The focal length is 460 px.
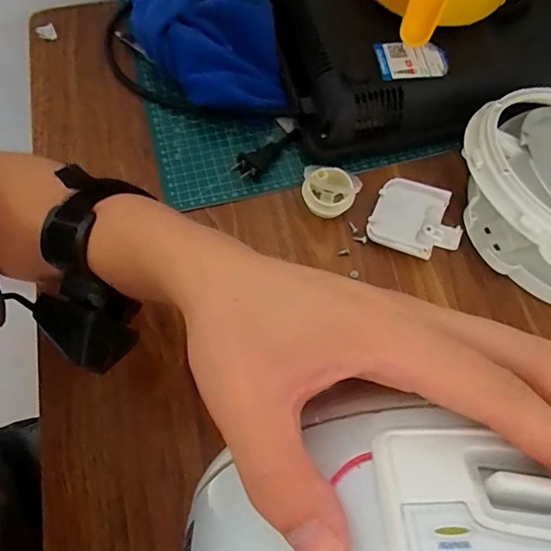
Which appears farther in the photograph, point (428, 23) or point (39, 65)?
point (39, 65)

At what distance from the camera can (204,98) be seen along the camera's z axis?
0.45 meters

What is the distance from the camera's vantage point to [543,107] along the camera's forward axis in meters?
0.43

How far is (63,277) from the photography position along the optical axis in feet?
0.90

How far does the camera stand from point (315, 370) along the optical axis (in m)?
0.16

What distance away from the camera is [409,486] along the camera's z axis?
5.68 inches

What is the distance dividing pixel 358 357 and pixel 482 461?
0.05 metres

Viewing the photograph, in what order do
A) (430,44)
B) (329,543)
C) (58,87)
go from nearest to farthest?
(329,543), (430,44), (58,87)

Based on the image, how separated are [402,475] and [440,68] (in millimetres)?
388

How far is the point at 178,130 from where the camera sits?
46.3cm

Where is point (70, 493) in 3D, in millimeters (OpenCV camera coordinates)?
(-150, 160, 340)

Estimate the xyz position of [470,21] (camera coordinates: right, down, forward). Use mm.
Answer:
(186, -242, 443)

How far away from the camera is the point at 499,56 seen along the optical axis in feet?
1.49

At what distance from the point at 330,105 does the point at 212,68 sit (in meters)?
0.12

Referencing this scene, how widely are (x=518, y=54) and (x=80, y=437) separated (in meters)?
0.53

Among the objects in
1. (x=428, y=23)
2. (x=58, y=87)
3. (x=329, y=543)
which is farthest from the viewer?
(x=58, y=87)

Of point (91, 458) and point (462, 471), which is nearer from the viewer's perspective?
point (462, 471)

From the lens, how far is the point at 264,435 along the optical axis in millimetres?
143

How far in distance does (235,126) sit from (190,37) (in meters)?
0.09

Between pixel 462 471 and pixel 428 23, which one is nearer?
pixel 462 471

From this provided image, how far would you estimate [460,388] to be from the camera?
5.83 inches

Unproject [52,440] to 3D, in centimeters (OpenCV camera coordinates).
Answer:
(-17.0, 12.6, 35.3)

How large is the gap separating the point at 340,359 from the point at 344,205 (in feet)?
0.93
